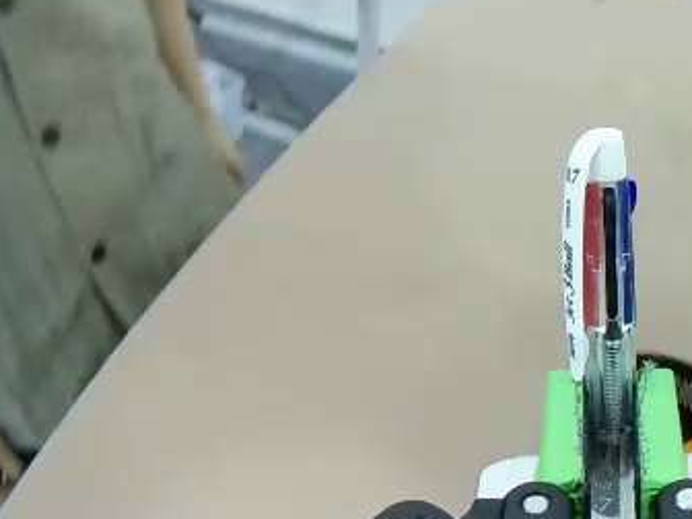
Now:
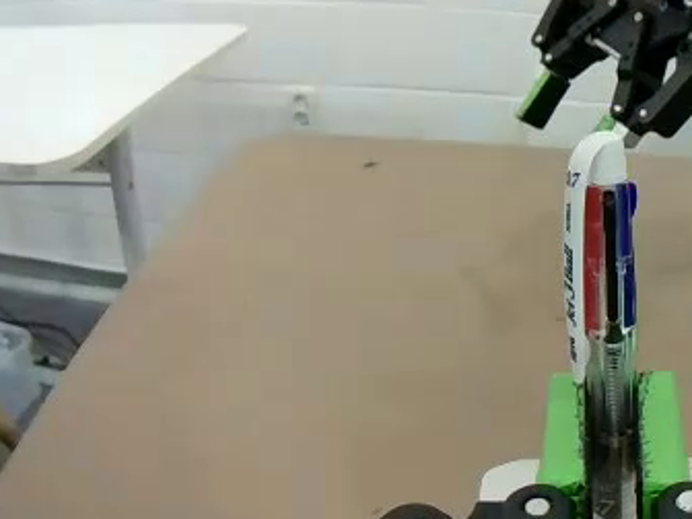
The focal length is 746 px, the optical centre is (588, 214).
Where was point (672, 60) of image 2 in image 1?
out of view
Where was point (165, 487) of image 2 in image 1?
[377, 229]
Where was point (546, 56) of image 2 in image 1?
out of view
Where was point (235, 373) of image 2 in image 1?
[450, 154]
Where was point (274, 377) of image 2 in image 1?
[481, 163]
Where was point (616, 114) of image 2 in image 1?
out of view
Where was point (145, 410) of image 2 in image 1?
[371, 169]
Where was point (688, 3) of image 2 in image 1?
out of view
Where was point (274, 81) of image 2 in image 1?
out of view
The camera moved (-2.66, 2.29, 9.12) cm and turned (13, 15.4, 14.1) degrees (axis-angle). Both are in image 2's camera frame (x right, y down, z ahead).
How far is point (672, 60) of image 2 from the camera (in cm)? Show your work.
Same point in image 1: out of view, so can't triangulate
Depth by eye ~ 43.0 cm
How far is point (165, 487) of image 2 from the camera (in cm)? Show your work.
Same point in image 1: (377, 229)
Lens distortion: too large to triangulate
Depth by eye ~ 30.4 cm
